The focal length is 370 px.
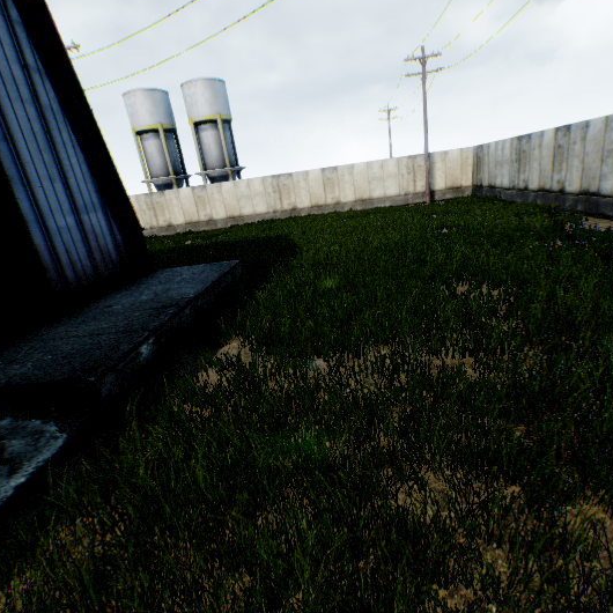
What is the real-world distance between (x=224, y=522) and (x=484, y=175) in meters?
29.5

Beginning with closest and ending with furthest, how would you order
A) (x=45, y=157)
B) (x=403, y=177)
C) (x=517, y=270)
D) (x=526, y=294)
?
(x=526, y=294) → (x=517, y=270) → (x=45, y=157) → (x=403, y=177)

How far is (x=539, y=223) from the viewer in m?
12.9

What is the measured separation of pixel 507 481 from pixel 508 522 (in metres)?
0.44

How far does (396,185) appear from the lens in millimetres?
30078

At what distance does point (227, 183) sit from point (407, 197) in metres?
14.9

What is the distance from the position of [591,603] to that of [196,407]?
476 cm

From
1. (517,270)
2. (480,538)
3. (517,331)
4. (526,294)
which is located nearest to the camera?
(480,538)

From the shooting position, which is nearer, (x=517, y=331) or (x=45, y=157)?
(x=517, y=331)

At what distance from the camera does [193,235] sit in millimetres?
27067

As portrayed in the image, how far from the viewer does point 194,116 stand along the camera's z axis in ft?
116

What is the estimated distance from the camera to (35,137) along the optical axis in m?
9.49

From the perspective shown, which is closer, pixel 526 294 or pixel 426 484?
pixel 426 484

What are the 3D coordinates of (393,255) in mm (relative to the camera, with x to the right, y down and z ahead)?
(3053, -1777, 12806)

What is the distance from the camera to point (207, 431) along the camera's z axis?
4433mm

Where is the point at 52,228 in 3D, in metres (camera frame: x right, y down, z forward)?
(-6.35, -1.94, 9.65)

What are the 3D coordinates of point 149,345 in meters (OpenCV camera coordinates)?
(-2.94, 0.74, 7.09)

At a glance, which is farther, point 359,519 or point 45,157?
point 45,157

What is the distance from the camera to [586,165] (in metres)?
15.2

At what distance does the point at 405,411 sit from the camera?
4.33m

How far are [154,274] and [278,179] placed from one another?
20.5m

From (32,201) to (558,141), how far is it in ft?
67.7

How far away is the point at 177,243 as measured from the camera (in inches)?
1019
